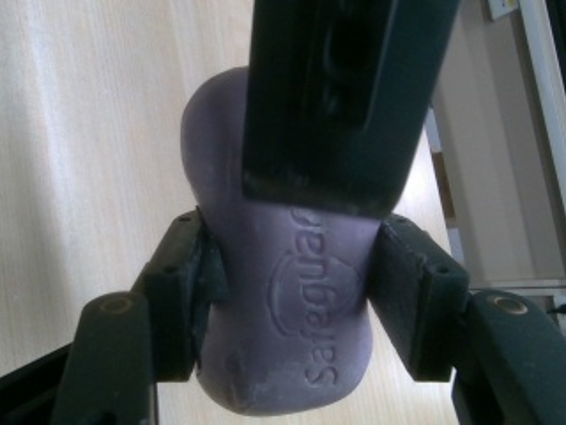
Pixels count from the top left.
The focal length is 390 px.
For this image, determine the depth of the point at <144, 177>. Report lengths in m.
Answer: Around 0.19 m
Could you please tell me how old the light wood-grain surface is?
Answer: I'm sorry, but I can't tell the age of the surface from a photo.
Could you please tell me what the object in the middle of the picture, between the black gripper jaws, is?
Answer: A purple bar of Safeguard soap.
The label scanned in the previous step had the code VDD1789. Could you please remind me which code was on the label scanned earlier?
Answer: It was VDD1789.
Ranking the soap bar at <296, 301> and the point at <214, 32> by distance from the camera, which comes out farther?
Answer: The point at <214, 32>
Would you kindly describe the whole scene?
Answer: A black gripper holds a purple bar of Safeguard soap between its jaws, with a dark blocky part covering some of it from above. Behind it is a light wood-grain surface, and a greyish area with pale edges is visible on the right.
